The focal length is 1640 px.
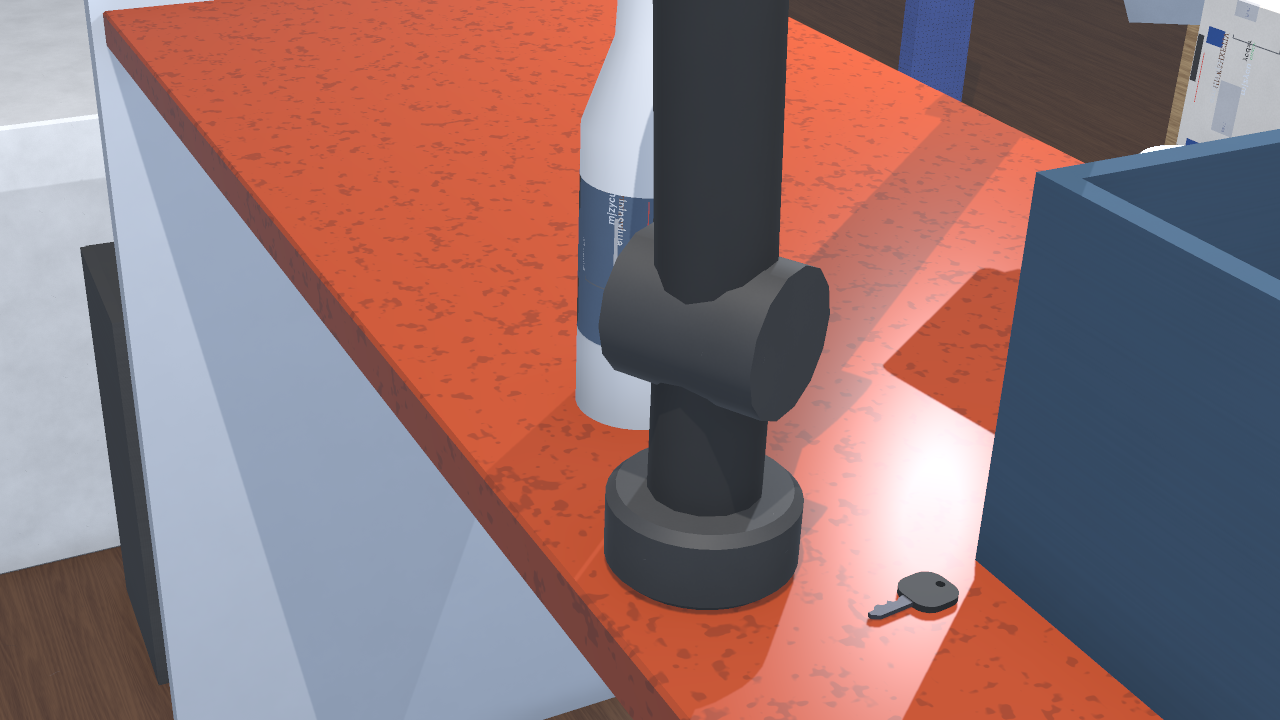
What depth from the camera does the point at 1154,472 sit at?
1.868ft

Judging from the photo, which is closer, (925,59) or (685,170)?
(685,170)

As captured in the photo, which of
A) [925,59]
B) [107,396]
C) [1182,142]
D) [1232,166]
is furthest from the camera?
[925,59]

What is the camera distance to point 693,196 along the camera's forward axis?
22.38 inches

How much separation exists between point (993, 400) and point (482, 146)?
0.424m

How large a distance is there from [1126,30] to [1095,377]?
163.86 inches

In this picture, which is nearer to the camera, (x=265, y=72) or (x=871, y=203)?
(x=871, y=203)

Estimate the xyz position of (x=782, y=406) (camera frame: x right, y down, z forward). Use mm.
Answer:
(53, 17, 613)

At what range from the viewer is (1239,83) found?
75.1cm

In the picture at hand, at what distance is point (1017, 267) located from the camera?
935mm

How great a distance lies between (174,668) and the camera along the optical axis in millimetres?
1620

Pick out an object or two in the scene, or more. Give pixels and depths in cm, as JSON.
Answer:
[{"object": "key", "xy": [919, 595], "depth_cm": 64.6}]

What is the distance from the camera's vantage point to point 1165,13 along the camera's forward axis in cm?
102.4

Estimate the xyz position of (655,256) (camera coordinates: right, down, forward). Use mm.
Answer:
(6, -38, 599)

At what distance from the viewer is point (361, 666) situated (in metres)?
1.731

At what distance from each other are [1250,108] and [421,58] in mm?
668

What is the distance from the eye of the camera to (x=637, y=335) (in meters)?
0.603

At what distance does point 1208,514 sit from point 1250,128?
0.887ft
